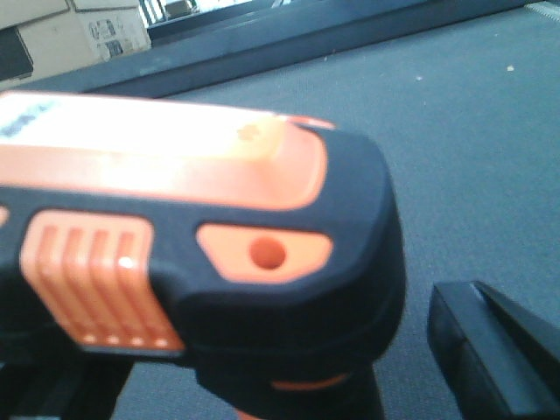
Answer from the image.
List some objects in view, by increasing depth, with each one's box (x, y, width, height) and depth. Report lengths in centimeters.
orange and black drill: [0, 94, 405, 326], 6.2 cm
cardboard box: [0, 0, 150, 90], 68.2 cm

